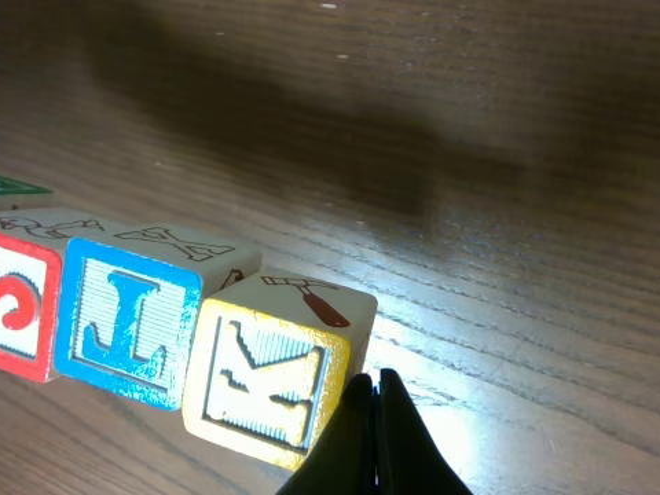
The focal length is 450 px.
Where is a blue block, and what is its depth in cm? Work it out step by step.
Pixel: (129, 297)
Endpoints: (111, 390), (137, 254)
Apparent size = sqrt((137 - 111)^2 + (390 - 254)^2) = 138 px
Physical size: about 2.9 cm
Depth = focal length * physical size / apparent size = 450 * 2.9 / 138 = 9.5 cm
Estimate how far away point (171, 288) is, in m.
0.09
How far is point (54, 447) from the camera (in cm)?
22.8
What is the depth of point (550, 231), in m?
0.14
